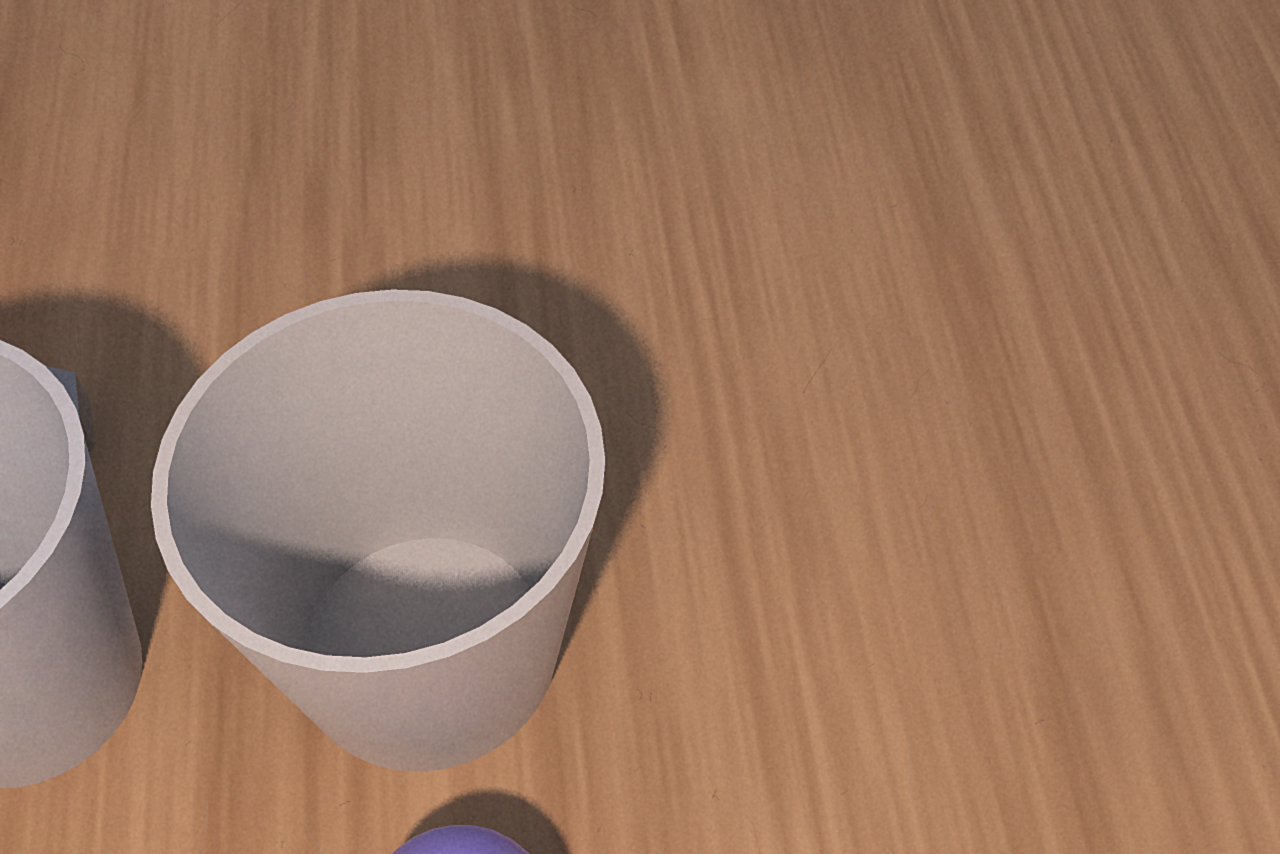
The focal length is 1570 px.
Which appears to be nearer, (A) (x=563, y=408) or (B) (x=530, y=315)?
(A) (x=563, y=408)

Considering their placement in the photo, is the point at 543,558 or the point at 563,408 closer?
the point at 563,408

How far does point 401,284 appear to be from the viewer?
0.435m

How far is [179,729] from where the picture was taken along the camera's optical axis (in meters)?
0.362

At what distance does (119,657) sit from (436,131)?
191 mm

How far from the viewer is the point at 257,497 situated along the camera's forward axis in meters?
0.341

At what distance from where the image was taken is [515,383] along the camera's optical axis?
1.098 ft

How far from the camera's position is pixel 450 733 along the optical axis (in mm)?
330

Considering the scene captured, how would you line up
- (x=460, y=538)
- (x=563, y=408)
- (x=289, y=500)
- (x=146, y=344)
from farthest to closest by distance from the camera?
(x=146, y=344) → (x=460, y=538) → (x=289, y=500) → (x=563, y=408)

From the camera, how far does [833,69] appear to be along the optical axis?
48.1cm

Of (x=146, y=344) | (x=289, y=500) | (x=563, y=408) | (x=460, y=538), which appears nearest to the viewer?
(x=563, y=408)

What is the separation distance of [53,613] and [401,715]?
6.9cm

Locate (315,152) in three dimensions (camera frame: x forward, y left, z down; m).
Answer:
(0.463, 0.095, -0.081)

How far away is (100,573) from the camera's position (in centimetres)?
32.1

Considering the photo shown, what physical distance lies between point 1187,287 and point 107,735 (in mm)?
302

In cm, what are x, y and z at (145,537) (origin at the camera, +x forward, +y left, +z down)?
(39.0, 12.3, 2.7)

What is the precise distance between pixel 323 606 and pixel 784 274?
0.511ft

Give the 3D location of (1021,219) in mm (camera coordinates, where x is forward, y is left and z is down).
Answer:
(447, -108, -59)

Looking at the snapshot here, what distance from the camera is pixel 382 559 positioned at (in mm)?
382

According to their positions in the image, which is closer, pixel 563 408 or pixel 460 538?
pixel 563 408

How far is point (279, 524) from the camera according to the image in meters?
0.352

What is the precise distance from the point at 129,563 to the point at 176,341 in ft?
0.223

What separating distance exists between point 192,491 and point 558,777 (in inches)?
4.13
